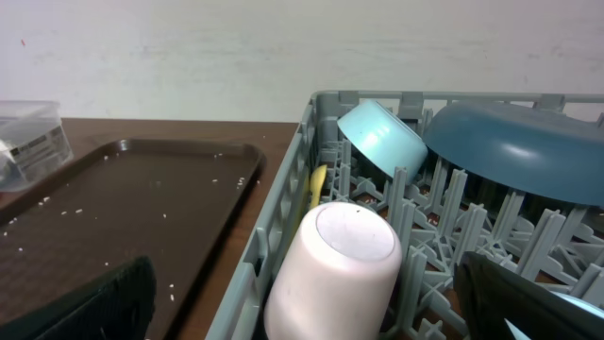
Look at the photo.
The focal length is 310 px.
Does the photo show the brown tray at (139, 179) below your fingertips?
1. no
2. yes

1

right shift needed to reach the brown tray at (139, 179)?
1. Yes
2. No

2

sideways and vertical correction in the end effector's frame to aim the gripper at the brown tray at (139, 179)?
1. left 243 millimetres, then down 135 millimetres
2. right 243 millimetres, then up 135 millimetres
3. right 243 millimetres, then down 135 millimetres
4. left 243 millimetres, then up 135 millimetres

1

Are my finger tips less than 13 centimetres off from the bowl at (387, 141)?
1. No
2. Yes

1

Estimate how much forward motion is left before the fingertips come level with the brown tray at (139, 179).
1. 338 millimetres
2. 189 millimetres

1

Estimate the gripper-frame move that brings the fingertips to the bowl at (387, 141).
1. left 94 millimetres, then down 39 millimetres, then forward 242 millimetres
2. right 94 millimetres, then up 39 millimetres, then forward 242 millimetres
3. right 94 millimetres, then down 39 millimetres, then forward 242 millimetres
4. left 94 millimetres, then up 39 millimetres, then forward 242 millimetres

3

